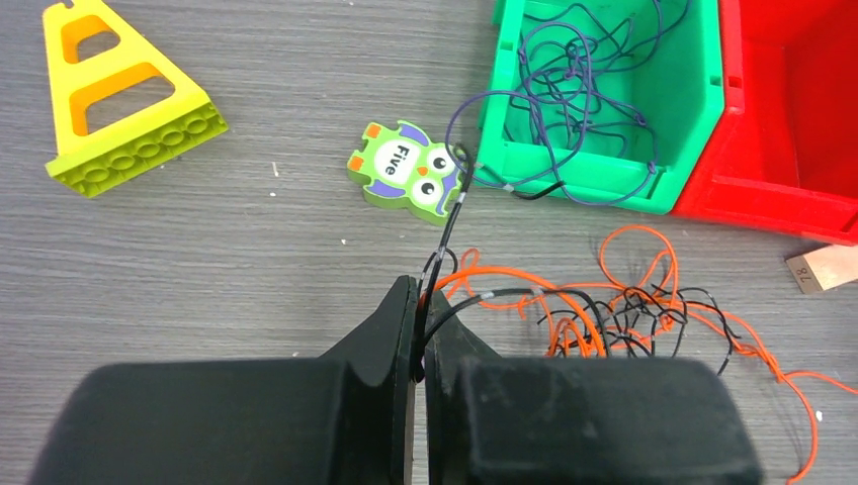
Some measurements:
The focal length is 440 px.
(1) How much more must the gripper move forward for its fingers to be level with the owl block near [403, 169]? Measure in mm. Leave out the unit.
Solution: 126
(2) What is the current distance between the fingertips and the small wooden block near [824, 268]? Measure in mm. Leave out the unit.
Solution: 280
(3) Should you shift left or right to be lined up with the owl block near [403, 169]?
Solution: left
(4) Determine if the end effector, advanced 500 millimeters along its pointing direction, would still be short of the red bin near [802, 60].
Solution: no
